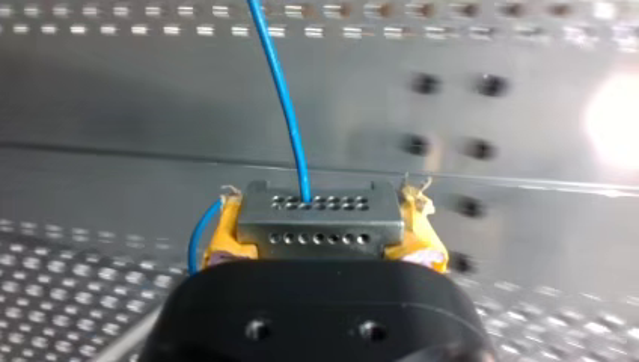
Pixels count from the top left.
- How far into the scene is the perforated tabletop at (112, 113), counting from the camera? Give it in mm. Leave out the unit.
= 287
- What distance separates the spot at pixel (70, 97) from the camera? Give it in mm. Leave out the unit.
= 292
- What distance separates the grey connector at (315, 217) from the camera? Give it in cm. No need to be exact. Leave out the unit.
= 12
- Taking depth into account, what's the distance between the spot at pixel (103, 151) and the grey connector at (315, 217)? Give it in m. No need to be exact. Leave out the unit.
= 0.22
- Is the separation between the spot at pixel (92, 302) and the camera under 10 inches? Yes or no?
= No
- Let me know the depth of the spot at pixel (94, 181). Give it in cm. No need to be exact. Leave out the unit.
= 30
